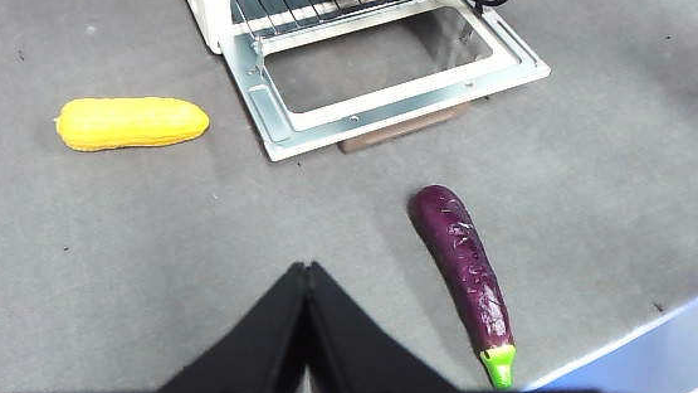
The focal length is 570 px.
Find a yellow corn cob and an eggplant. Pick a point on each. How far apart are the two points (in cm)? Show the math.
Yellow corn cob: pixel (89, 124), depth ≈ 51.5 cm
Eggplant: pixel (439, 216), depth ≈ 47.7 cm
Difference in the image plane ≈ 31.6 cm
Depth difference = 51.5 − 47.7 = 3.8 cm
Straight-line distance = √(difference in the image plane² + depth difference²) = √(31.6² + 3.8²) = 31.8 cm
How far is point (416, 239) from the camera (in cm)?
50.3
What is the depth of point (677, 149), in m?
0.567
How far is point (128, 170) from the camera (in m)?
0.534
